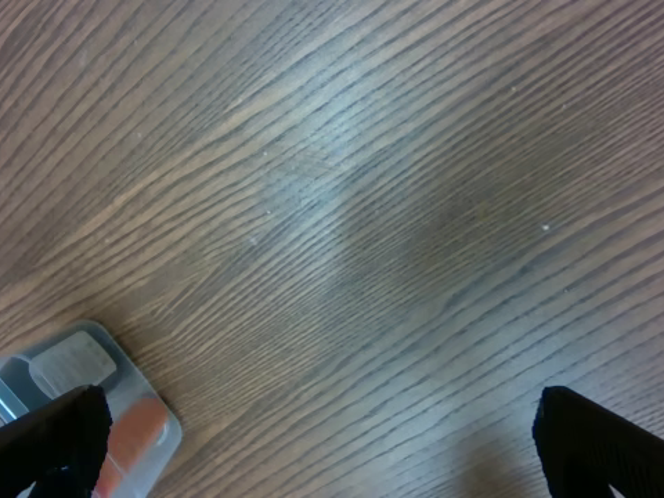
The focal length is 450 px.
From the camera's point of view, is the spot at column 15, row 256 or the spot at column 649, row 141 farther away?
The spot at column 15, row 256 sits farther back.

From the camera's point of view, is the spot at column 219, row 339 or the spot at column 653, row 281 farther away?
The spot at column 219, row 339 sits farther back.

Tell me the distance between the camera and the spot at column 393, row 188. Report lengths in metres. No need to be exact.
Somewhere near 0.26 meters.

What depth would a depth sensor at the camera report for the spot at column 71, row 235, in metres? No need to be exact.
That's 0.30 meters.

